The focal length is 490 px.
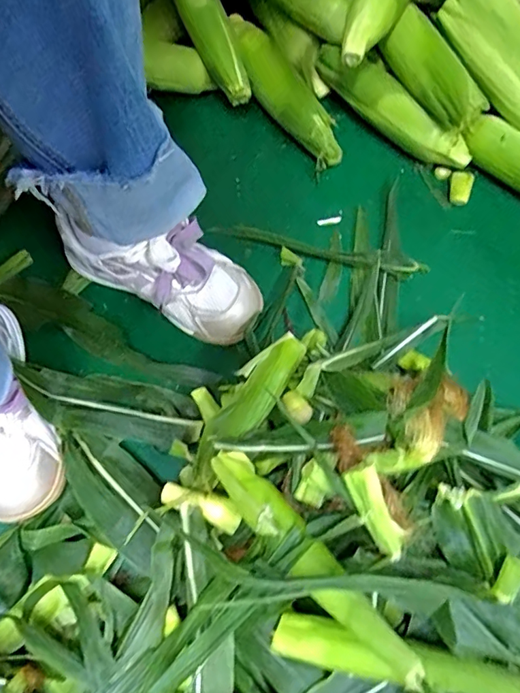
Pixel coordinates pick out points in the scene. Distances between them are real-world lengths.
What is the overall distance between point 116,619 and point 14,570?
11.3 centimetres

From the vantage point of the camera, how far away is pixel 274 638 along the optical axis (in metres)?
0.38

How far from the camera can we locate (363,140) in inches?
24.45

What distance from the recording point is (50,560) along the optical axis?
460 millimetres

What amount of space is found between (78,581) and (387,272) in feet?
1.49

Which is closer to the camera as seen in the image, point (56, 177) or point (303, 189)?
point (56, 177)

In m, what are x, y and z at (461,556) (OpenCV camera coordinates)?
(0.150, 0.156, 0.365)

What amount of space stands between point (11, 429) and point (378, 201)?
48.4 centimetres

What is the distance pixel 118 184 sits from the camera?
0.35 m

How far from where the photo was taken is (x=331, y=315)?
1.837 ft

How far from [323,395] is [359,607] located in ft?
0.57

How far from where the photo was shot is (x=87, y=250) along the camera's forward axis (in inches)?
19.80

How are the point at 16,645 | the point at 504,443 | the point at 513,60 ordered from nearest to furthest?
the point at 504,443 → the point at 16,645 → the point at 513,60

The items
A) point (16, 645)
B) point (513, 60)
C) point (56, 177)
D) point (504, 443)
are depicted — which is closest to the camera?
point (56, 177)

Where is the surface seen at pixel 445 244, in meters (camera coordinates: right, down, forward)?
(0.229, -0.126, 0.605)

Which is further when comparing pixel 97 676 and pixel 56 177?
pixel 97 676

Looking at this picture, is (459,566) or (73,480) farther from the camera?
(73,480)

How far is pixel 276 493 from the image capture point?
0.39 metres

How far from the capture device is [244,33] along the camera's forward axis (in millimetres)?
643

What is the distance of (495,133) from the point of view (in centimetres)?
58.8

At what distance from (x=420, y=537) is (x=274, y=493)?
0.377 feet

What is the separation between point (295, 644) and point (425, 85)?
589 mm

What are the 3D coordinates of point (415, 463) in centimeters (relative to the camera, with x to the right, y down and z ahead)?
(12.6, 9.4, 39.5)
